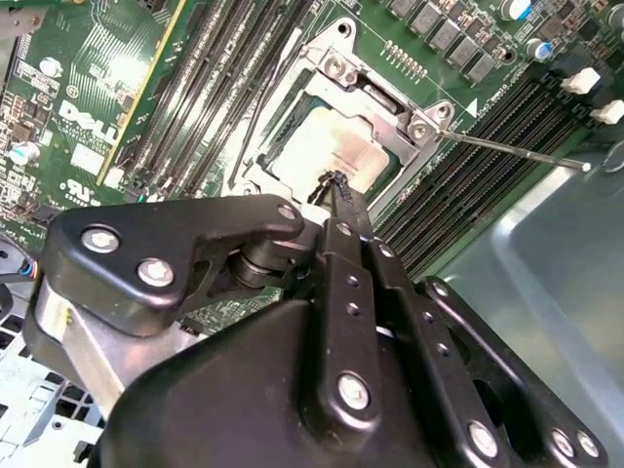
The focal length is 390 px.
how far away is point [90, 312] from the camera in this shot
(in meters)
0.072
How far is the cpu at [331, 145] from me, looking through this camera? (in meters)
0.174
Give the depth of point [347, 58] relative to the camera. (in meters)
0.159
